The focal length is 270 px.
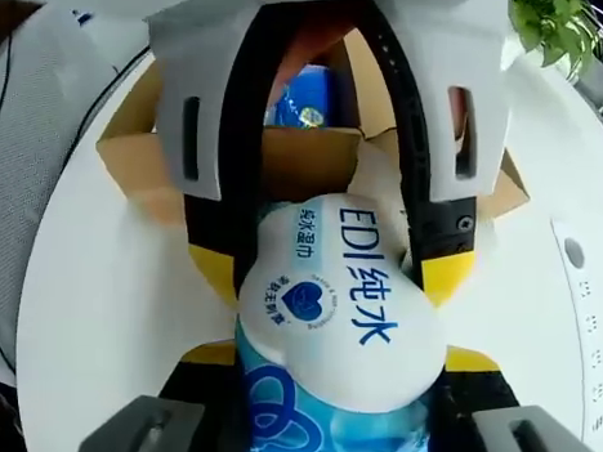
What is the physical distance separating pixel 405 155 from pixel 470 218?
0.094 feet

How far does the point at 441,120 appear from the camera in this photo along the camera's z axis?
0.055m

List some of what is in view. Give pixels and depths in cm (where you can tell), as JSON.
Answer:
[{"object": "round white table", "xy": [108, 310]}, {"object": "pack", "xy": [340, 317], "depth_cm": 7.9}, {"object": "green plant", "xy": [546, 8]}, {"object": "brown cardboard shoe box", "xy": [302, 162], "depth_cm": 13.7}]

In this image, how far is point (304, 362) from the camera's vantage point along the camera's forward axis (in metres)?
0.071

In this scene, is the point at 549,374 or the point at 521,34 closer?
the point at 549,374

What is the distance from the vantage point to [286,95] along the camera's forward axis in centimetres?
17.8

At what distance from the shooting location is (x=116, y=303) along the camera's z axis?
16.3cm

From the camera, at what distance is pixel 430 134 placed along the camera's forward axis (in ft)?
0.190

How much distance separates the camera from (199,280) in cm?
17.6

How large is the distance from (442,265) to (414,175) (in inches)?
1.40

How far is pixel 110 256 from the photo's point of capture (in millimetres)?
180

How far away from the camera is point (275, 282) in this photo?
0.296 feet

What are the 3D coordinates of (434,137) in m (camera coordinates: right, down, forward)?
(0.032, -0.022, 0.058)

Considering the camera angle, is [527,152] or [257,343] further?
[527,152]

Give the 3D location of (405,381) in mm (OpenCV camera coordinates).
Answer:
(28, 46, 65)

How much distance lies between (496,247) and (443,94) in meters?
0.203

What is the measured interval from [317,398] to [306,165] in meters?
0.108

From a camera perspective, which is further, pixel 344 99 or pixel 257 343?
pixel 344 99
